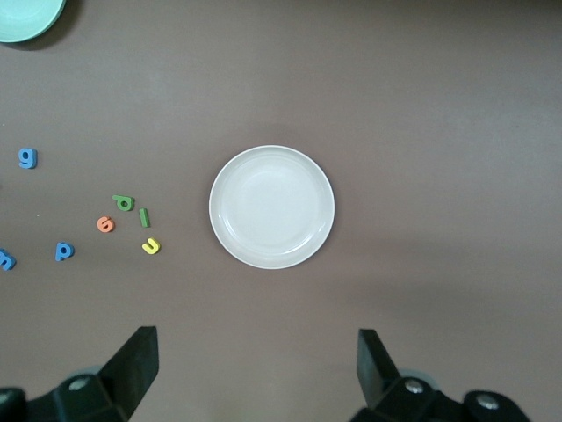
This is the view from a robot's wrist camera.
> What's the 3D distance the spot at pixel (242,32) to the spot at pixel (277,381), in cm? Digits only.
59.3
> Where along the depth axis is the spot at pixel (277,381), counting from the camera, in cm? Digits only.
61.5
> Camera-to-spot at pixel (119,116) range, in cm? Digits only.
54.7
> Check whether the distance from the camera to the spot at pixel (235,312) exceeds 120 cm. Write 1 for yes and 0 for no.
0
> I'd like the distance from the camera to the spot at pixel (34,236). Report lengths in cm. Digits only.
58.6
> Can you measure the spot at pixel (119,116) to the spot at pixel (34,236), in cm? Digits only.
26.3
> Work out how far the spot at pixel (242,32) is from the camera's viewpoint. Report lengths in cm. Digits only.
51.9
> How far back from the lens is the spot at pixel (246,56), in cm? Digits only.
52.4
